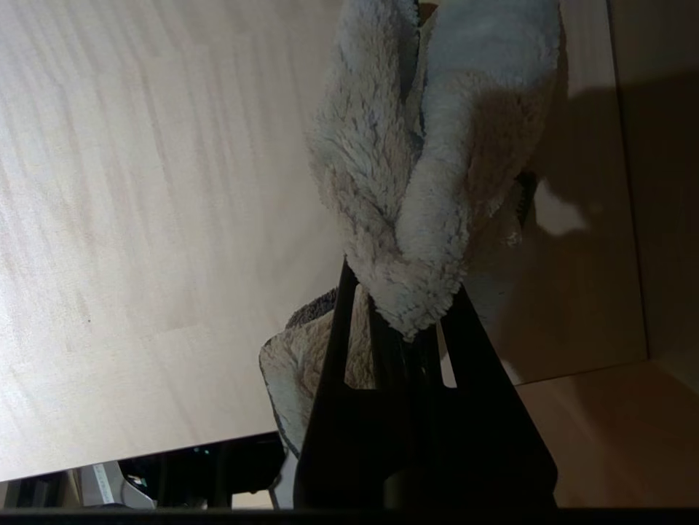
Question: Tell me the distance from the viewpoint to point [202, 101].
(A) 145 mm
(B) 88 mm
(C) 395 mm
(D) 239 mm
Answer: (D) 239 mm

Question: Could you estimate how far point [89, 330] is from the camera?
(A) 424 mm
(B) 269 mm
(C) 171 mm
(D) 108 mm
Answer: (B) 269 mm

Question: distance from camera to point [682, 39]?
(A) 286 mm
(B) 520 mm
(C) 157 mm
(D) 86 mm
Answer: (C) 157 mm

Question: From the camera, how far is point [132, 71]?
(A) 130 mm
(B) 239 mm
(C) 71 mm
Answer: (B) 239 mm

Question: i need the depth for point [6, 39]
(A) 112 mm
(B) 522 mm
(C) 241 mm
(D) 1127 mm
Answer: (C) 241 mm

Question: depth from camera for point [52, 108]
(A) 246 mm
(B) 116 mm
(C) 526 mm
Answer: (A) 246 mm

